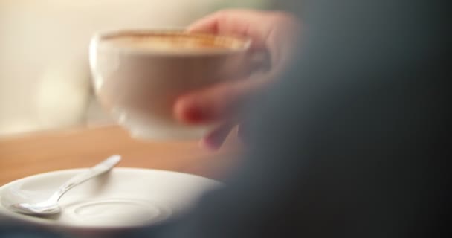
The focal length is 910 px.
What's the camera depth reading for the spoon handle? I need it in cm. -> I'd estimate 68.9 centimetres.
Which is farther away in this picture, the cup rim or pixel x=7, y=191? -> Farther: pixel x=7, y=191
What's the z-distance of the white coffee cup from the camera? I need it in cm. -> About 53.8 centimetres.
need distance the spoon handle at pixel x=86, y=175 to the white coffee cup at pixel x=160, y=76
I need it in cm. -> Approximately 17.8 centimetres.
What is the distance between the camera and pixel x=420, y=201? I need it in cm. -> About 54.4 centimetres from the camera.
